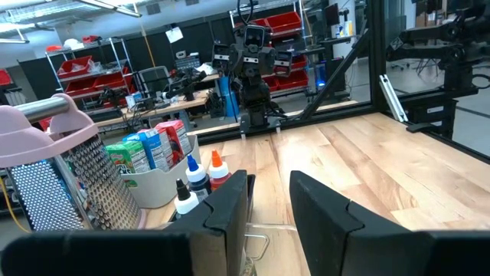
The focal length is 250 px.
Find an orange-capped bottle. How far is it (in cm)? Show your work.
Pixel: (220, 173)
Edge pixels: (210, 170), (228, 169)
Apparent span = √((228 − 210)² + (170 − 169)²) = 18 px
Real span ≈ 2.7 cm
Depth = focal length × real span ÷ apparent span = 250 × 2.7 ÷ 18 = 37.5 cm
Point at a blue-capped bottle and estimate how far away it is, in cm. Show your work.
Pixel: (200, 184)
Edge pixels: (189, 182), (204, 171)
Apparent span = √((204 − 189)² + (182 − 171)²) = 19 px
Real span ≈ 2.8 cm
Depth = focal length × real span ÷ apparent span = 250 × 2.8 ÷ 19 = 36.8 cm
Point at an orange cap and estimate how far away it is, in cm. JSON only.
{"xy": [215, 157], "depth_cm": 36.4}
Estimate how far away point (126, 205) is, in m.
0.422
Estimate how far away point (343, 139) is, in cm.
60.7
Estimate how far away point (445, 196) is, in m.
0.352
